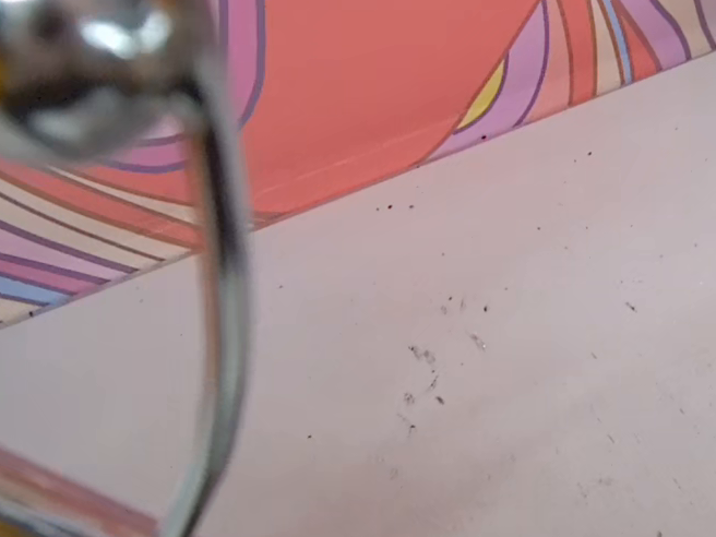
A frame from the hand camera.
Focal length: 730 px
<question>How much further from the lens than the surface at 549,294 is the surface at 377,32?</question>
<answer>0.122 m</answer>
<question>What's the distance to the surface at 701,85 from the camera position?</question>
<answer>0.442 m</answer>
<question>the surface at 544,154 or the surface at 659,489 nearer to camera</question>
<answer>the surface at 659,489</answer>
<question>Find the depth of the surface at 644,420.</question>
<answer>0.277 m</answer>
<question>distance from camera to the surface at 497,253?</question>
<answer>0.387 m</answer>
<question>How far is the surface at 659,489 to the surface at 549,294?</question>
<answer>0.118 m</answer>
